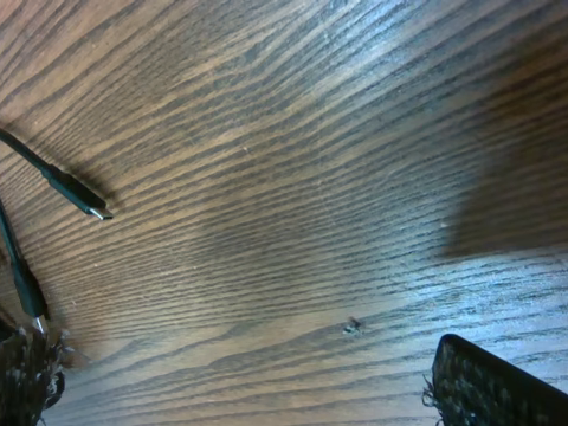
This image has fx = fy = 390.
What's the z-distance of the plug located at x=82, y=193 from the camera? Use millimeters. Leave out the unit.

159

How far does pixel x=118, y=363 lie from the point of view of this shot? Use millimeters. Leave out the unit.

218

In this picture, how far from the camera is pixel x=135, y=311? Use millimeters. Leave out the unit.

189

